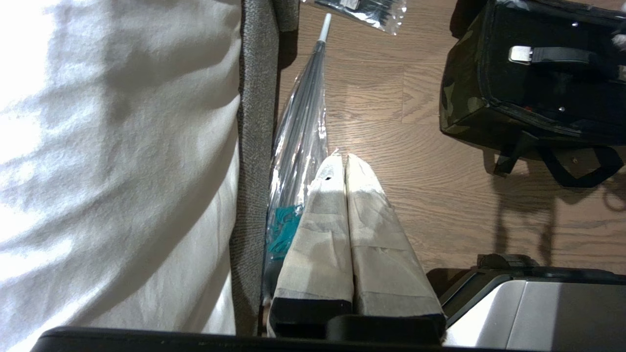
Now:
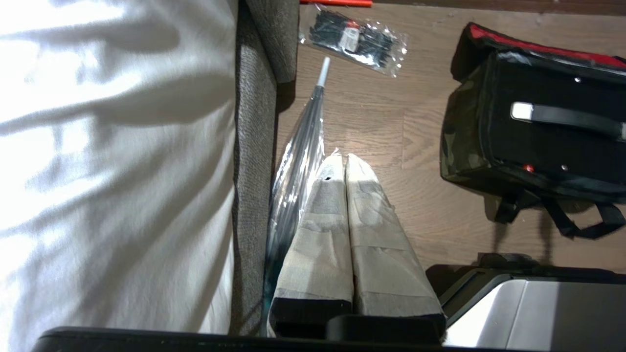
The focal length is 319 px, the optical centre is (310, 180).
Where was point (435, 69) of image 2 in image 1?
[435, 27]
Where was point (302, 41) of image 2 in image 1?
[304, 0]
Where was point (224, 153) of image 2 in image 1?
[230, 47]
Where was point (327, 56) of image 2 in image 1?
[329, 14]
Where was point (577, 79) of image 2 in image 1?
[574, 24]
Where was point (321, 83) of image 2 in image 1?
[322, 38]
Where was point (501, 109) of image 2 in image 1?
[500, 53]
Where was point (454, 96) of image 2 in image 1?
[453, 50]
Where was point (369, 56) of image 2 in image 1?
[370, 14]
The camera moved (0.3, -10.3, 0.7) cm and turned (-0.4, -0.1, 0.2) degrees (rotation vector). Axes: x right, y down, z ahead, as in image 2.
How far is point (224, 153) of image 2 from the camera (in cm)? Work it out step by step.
Match in image 1: (230, 47)
Lens distortion: small
With the camera's turn undone = (230, 47) rotated by (0.4, 0.1, -0.2) degrees = (230, 45)
Parallax in y = 45 - 153 = -108 px
Pixels from centre = 45 - 180 = -135 px
Depth = (focal length × move down - pixels from centre × move ahead) / parallax = (319 × (-10.3) - (-135) × 0.7) / (-108) = (-3285.7 - (-94.5)) / (-108) = -3191.2 / (-108) = 29.5 cm
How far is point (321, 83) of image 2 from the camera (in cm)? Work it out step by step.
Match in image 1: (322, 38)
Lens distortion: small
With the camera's turn undone = (322, 38) rotated by (0.4, 0.1, -0.2) degrees = (322, 35)
Parallax in y = 35 - 83 = -48 px
Pixels from centre = 35 - 180 = -145 px
Depth = (focal length × move down - pixels from centre × move ahead) / parallax = (319 × (-10.3) - (-145) × 0.7) / (-48) = (-3285.7 - (-101.5)) / (-48) = -3184.2 / (-48) = 66.3 cm
